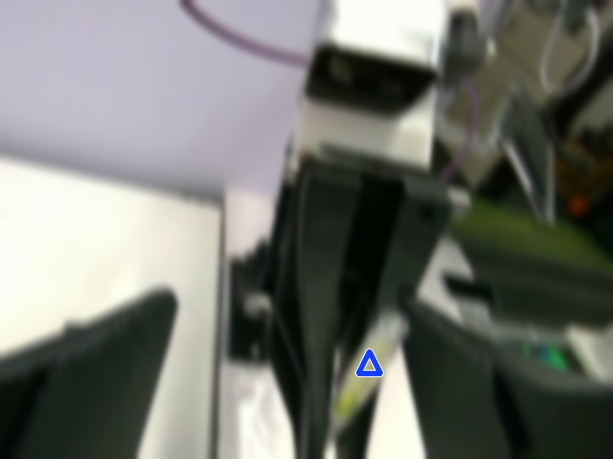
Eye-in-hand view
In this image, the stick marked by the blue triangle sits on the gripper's right.
